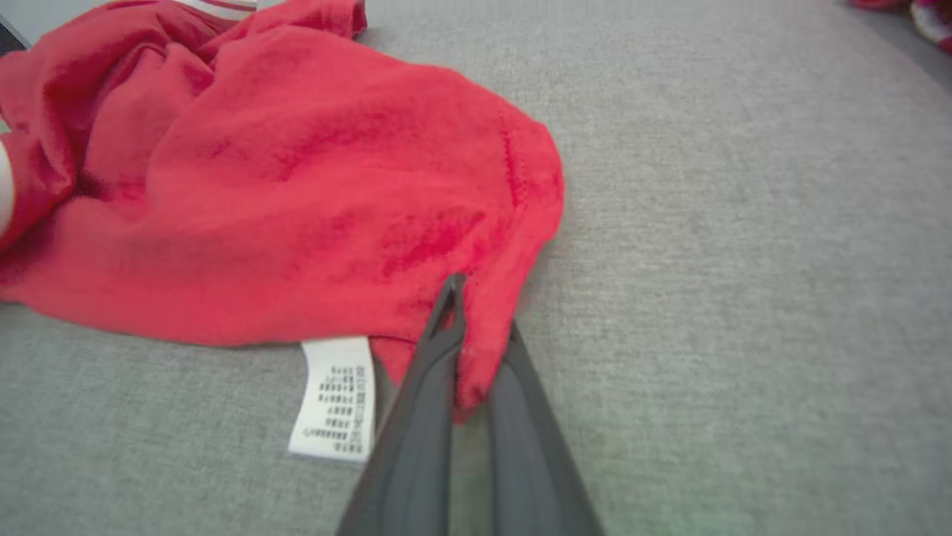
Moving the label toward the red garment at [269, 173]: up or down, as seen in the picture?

Up

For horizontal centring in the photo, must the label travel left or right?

Right

